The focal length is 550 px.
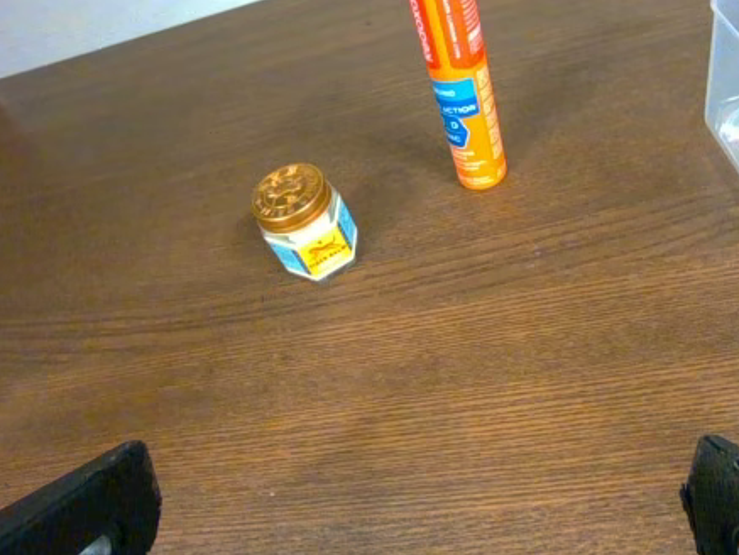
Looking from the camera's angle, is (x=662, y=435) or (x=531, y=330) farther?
(x=531, y=330)

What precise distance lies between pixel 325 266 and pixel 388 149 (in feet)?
0.340

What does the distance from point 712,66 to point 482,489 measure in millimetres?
208

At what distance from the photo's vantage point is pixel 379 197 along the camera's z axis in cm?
32.6

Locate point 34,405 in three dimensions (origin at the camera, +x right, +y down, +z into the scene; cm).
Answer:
(-17.9, 6.9, 31.5)

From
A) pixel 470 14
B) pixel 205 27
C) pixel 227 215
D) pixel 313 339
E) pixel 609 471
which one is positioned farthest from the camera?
pixel 205 27

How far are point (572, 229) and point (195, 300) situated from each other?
210 mm

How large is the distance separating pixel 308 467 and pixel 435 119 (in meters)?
0.229

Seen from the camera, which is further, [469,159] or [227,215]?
[227,215]

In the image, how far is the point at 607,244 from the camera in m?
0.250

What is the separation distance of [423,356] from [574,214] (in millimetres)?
106

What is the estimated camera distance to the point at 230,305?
0.311m

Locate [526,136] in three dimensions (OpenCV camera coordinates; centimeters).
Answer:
(9.3, -8.3, 31.6)

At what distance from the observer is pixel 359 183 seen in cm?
33.9

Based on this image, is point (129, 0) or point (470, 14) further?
point (129, 0)

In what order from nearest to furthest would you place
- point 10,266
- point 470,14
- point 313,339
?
1. point 470,14
2. point 313,339
3. point 10,266

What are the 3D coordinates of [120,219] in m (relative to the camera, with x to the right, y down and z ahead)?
(-0.172, -0.041, 0.403)

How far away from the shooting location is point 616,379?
0.210m

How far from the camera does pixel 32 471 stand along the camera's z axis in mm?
286

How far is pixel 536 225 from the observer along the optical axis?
272mm

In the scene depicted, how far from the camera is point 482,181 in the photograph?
0.297 metres

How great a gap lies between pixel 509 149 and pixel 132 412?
0.246m

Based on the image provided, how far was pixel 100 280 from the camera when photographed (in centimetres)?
36.5
